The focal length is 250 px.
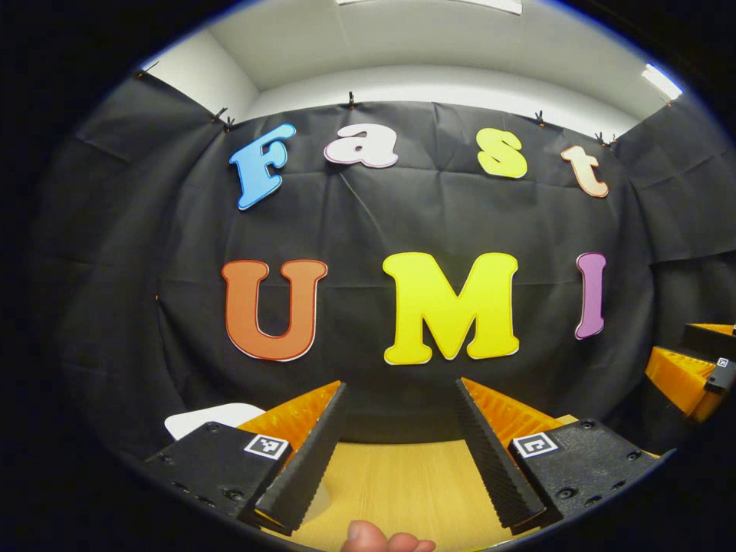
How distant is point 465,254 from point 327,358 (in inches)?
17.44

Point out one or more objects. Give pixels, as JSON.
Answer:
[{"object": "wooden desktop", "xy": [392, 479]}]

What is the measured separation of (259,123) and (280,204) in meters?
0.509

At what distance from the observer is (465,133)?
25.02 inches

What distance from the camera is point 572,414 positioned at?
44.5 centimetres

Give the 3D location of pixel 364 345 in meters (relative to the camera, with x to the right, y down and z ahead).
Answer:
(-0.011, 0.182, 0.551)

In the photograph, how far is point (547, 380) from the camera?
18.48 inches

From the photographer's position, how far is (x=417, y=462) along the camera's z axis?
457 millimetres

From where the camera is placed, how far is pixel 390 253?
585mm

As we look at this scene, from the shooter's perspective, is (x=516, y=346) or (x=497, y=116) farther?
(x=497, y=116)

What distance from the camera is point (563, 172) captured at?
22.30 inches

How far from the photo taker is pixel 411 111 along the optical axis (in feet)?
2.205

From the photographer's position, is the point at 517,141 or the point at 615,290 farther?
the point at 517,141

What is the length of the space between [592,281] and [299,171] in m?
0.941

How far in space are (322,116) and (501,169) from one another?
2.158 ft

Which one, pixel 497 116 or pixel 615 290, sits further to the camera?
pixel 497 116

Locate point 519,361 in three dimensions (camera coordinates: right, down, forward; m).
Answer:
(0.366, 0.242, 0.487)

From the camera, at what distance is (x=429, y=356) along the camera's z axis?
52.3cm
